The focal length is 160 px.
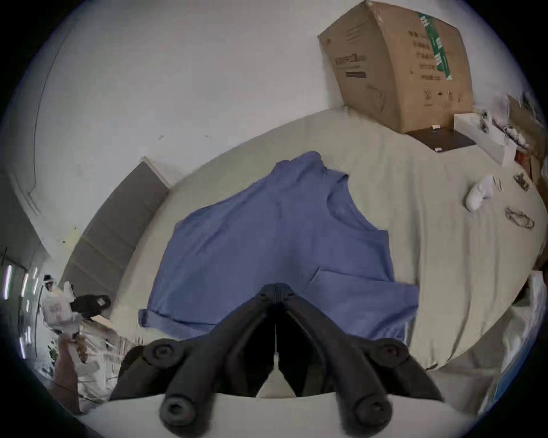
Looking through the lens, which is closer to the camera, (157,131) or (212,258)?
(212,258)

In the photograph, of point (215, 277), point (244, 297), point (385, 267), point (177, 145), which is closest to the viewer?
point (385, 267)

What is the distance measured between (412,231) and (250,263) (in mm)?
330

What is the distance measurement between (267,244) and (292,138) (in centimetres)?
56.3

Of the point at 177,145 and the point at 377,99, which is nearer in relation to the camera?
the point at 377,99

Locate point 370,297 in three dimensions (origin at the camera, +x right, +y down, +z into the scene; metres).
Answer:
(0.143, 0.117, 0.196)

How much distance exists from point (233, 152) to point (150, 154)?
0.762 meters

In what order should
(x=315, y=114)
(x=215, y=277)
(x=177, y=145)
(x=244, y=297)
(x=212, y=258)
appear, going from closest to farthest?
(x=244, y=297) < (x=215, y=277) < (x=212, y=258) < (x=315, y=114) < (x=177, y=145)

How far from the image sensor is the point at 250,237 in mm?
388

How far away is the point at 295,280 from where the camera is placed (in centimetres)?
26.9

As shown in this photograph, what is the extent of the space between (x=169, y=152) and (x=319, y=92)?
3.795 ft

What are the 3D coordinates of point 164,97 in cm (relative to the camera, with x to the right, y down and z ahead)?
(-73.8, -82.4, 72.2)

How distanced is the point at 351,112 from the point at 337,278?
2.779 feet

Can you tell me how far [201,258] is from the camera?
41.8cm

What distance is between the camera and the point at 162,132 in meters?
0.903

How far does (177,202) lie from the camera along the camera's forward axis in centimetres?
85.1

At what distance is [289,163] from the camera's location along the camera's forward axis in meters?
0.477

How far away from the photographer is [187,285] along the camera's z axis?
14.57 inches

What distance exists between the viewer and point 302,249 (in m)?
0.305

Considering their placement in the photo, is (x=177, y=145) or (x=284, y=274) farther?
(x=177, y=145)

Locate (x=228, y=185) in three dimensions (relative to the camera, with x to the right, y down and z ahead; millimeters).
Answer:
(-187, -138, 640)

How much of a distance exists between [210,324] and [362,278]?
0.300 metres

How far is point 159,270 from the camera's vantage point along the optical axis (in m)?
0.476
